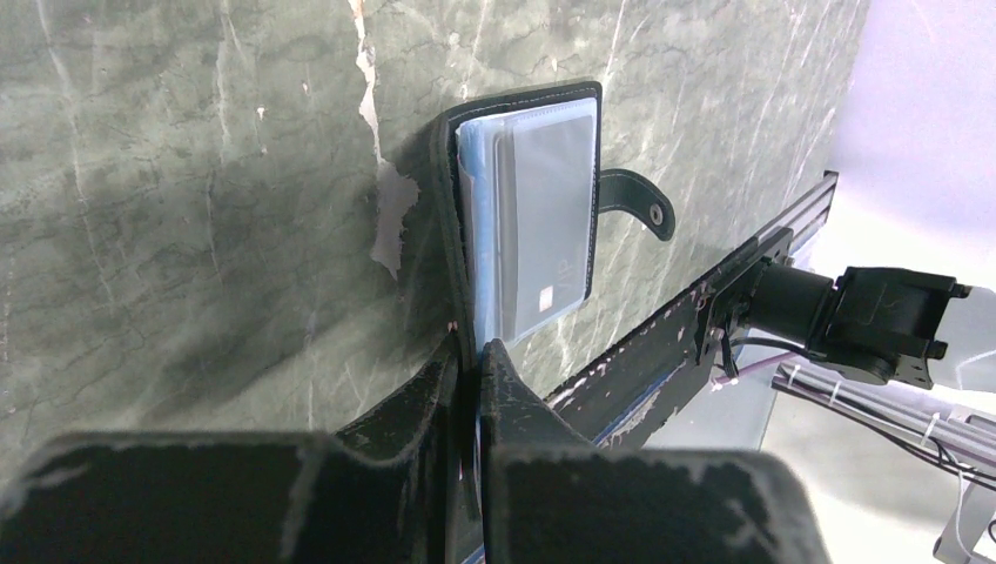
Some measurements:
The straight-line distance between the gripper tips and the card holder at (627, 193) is 5 in.
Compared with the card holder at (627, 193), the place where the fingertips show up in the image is lower.
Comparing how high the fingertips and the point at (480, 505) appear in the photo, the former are higher.
